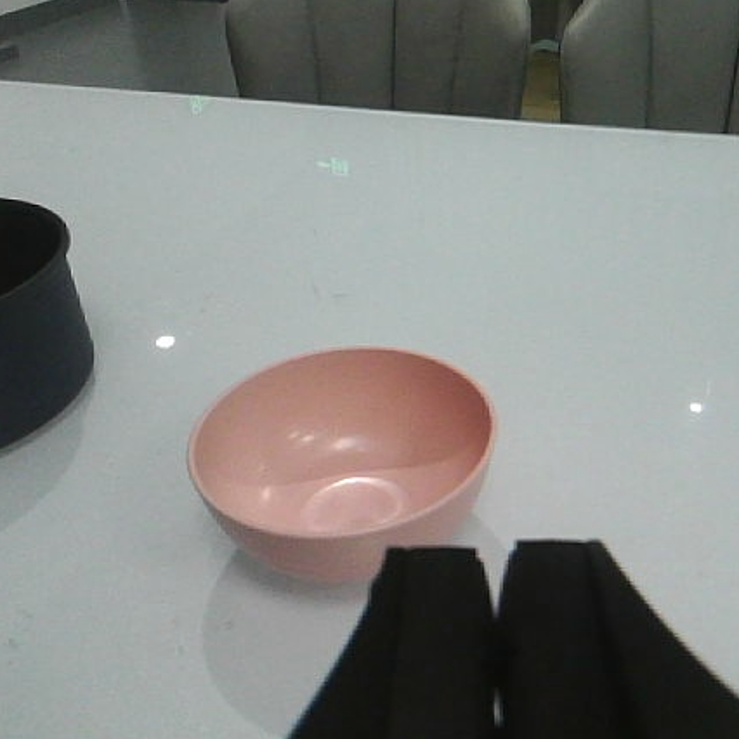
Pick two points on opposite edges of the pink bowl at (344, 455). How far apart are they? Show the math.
Physical size: about 13.2 cm
Edge pixels: (219, 520), (482, 394)
Size in pixels = sqrt((482 - 219)^2 + (520 - 394)^2) = 292 px
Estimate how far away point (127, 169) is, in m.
0.801
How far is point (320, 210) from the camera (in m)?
0.723
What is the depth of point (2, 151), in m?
0.835
